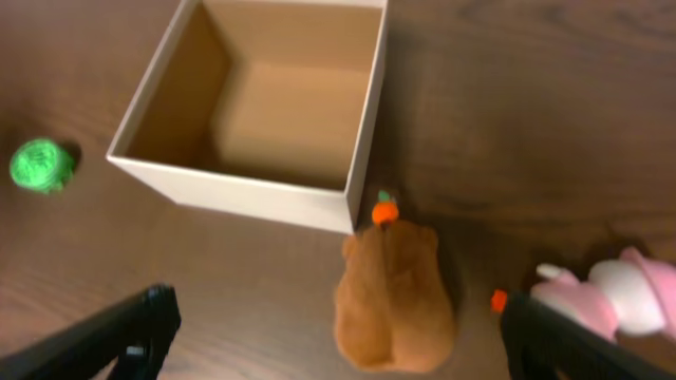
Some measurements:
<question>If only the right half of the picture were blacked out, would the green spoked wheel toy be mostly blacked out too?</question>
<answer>no</answer>
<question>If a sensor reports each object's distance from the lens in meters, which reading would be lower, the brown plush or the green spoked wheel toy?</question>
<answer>the brown plush</answer>
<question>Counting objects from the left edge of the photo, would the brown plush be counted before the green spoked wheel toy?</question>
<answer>no</answer>
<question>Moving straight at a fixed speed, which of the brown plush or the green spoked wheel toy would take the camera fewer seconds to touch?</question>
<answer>the brown plush</answer>
